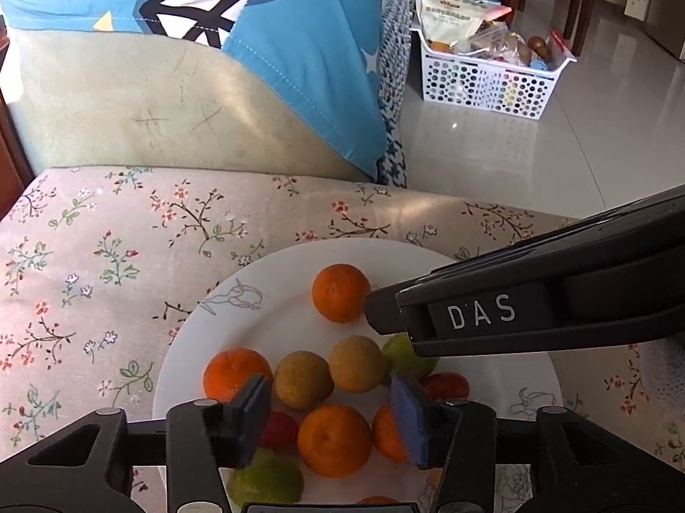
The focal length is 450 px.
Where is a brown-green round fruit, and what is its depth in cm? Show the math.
Location: (302, 376)
Opposite edges: (294, 351), (309, 408)
Size in pixels = √((309 - 294)² + (408 - 351)²) = 59 px
Physical size ≈ 2.8 cm
Distance from the camera = focal length × physical size / size in pixels = 450 × 2.8 / 59 = 21.4 cm
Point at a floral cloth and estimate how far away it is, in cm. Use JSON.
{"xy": [57, 322], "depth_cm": 24.3}
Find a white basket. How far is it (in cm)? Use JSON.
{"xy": [491, 85], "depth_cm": 103.8}
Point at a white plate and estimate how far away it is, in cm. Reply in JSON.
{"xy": [263, 309], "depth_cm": 24.1}
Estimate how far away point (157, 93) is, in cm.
28.6
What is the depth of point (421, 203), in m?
0.305
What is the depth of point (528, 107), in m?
1.067
